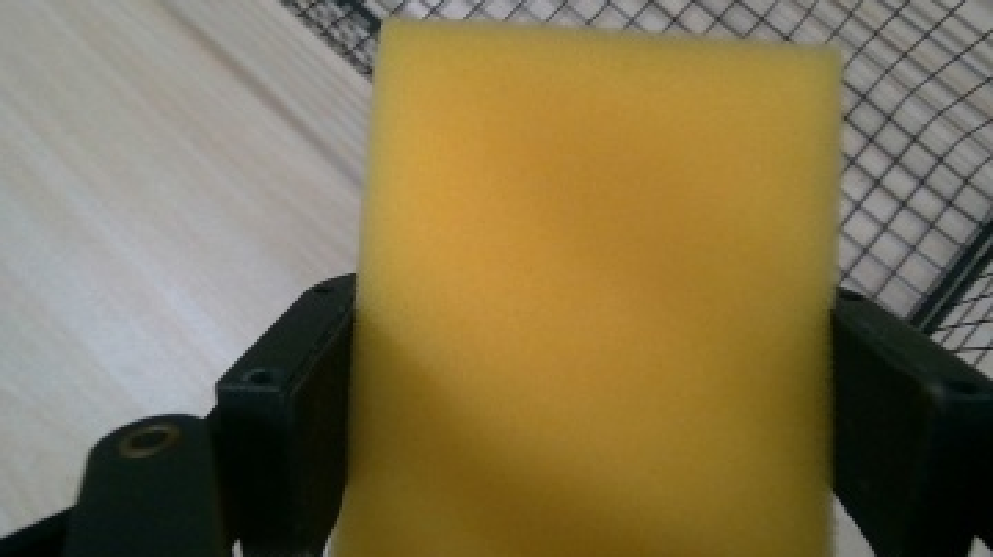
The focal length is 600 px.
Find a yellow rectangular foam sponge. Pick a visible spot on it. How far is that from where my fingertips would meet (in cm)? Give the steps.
Where the fingertips would meet: pixel (565, 299), depth ≈ 11.2 cm
Yellow rectangular foam sponge: pixel (588, 406), depth ≈ 8.0 cm
Forward = object depth - fingertip depth = 8.0 - 11.2 = -3.2 cm
Right of the fingertips ≈ 0.1 cm
Down from the fingertips ≈ 1.2 cm
Total distance = √(forward² + right² + down²) = √((-3.2)² + 0.1² + 1.2²) = 3.4 cm
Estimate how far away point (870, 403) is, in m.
0.074
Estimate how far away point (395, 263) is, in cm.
8.1
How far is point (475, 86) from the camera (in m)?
0.082
